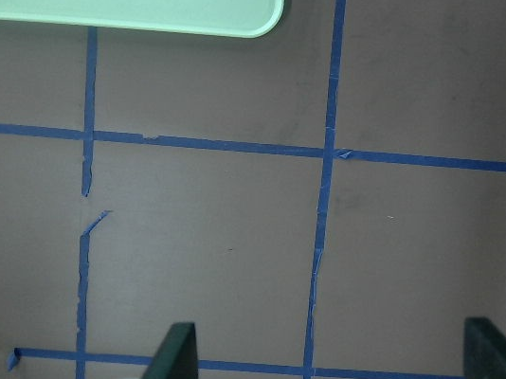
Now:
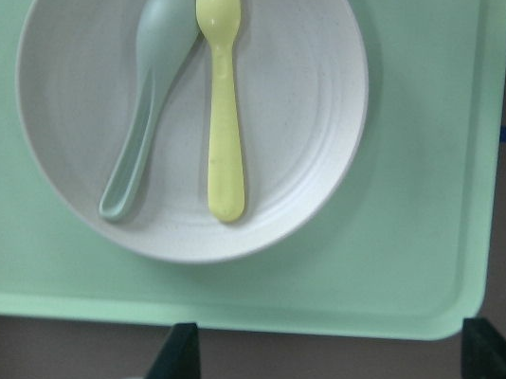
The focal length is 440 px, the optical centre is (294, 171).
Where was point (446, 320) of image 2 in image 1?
[262, 29]
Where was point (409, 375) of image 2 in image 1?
[242, 74]
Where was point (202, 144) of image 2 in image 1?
out of view
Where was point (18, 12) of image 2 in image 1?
out of view
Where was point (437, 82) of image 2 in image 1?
out of view
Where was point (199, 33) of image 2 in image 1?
out of view
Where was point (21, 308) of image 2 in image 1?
out of view
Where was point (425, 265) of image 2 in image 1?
out of view
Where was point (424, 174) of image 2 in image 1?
out of view
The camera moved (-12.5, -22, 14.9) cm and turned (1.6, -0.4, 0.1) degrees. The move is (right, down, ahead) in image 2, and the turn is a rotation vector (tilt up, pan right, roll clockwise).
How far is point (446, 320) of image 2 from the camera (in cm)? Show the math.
In image 1: (262, 29)
Lens distortion: small
Without the rotation = (262, 29) rotated by (-1.6, 0.4, -0.1) degrees = (265, 43)
Shift in y = 43 - 320 = -277 px
Pixels from centre = 43 - 171 = -128 px
Depth = (focal length * move down - pixels from centre * move ahead) / shift = (440 * (-22) - (-128) * 14.9) / (-277) = (-9680 - (-1907.2)) / (-277) = -7772.8 / (-277) = 28.1 cm
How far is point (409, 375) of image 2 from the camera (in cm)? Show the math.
In image 1: (242, 74)
Lens distortion: small
Without the rotation = (242, 74) rotated by (-1.6, 0.4, -0.1) degrees = (245, 87)
Shift in y = 87 - 375 = -288 px
Pixels from centre = 87 - 171 = -84 px
Depth = (focal length * move down - pixels from centre * move ahead) / shift = (440 * (-22) - (-84) * 14.9) / (-288) = (-9680 - (-1251.6)) / (-288) = -8428.4 / (-288) = 29.3 cm
